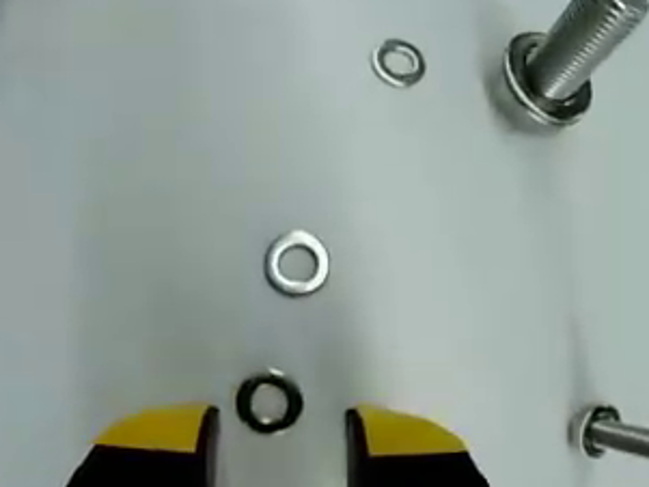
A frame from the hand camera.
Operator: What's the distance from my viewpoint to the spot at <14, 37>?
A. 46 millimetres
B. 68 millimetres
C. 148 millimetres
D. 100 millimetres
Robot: C
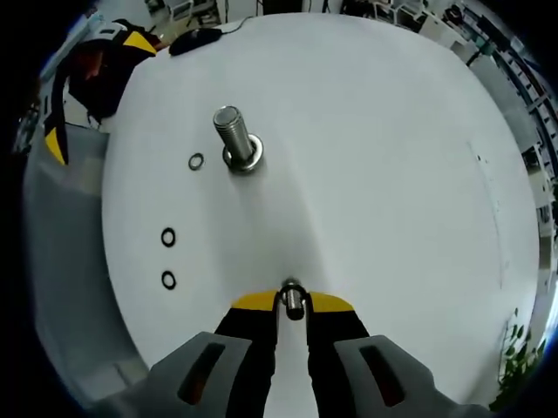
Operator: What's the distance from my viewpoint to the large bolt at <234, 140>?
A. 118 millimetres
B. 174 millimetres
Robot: A
